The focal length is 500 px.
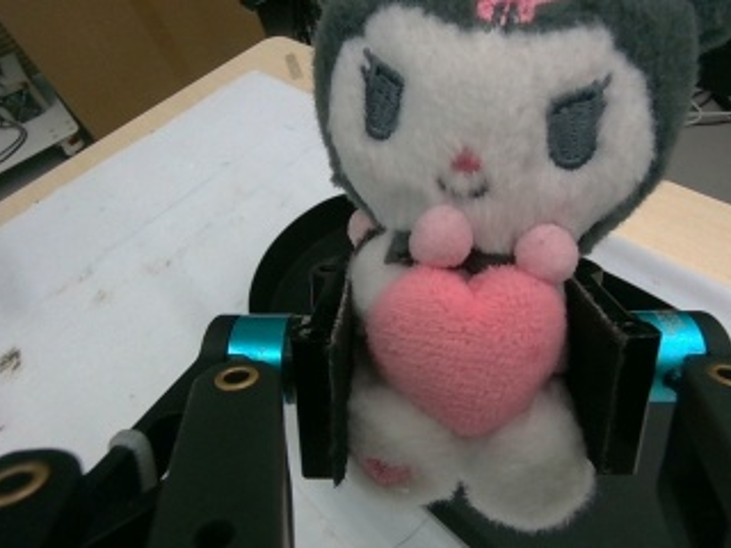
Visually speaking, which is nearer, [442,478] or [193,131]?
[442,478]

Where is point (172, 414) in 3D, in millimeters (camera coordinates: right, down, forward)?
(-27, 20, 71)

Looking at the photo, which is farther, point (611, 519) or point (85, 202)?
point (85, 202)

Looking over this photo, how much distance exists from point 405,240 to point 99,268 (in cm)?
39.6

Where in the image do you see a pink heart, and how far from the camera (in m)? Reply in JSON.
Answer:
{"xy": [467, 348], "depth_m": 0.073}

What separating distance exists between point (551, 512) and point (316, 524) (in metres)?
0.197

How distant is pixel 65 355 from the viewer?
1.193 ft

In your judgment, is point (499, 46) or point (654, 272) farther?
point (654, 272)

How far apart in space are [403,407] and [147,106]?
2045 millimetres

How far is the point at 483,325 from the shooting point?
0.073m

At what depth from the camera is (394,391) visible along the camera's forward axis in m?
0.082

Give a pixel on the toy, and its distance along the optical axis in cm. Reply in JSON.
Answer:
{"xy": [464, 240], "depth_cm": 7.7}

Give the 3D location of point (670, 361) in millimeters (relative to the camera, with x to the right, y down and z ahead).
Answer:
(47, 14, 73)

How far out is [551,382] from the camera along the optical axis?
0.085 m

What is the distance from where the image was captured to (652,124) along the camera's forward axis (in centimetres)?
6.9

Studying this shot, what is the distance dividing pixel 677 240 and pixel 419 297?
320 millimetres

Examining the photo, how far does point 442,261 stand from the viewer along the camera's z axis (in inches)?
3.08

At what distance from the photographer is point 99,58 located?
1.697 m

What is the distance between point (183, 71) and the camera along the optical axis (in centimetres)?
183.3
